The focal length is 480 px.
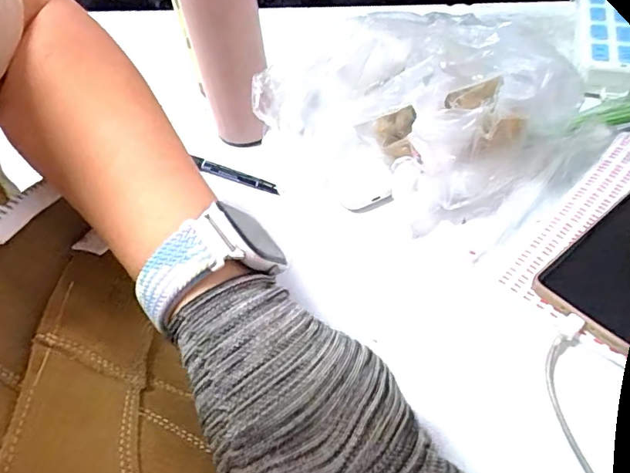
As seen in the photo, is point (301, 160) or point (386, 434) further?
point (301, 160)

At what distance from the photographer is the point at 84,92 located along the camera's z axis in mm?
236

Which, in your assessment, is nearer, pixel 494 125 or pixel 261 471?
pixel 261 471

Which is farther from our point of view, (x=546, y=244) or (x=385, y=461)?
(x=546, y=244)

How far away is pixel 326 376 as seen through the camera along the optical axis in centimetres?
19.1

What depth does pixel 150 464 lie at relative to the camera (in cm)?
19.2

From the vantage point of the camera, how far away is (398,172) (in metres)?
0.398

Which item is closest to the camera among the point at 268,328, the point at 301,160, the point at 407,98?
the point at 268,328

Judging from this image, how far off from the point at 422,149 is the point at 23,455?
312mm

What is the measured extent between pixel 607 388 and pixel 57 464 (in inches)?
12.78

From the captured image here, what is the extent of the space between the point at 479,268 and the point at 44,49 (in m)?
0.317

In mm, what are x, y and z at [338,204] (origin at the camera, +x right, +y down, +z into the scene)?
(21, -28, 418)

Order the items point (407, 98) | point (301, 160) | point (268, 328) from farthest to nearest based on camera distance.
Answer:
point (301, 160), point (407, 98), point (268, 328)

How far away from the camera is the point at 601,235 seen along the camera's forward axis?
1.221 feet

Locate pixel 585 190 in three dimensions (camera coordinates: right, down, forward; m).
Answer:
(0.229, -0.039, 0.405)

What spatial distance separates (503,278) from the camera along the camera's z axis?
354 millimetres

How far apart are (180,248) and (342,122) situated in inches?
10.06

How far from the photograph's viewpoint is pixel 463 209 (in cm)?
39.5

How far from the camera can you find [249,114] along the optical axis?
455 millimetres

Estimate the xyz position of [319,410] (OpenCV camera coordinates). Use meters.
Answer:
(0.002, 0.066, 0.181)

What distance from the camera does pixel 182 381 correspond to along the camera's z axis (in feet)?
0.765

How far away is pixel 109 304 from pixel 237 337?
10.0cm

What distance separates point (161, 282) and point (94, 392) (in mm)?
55
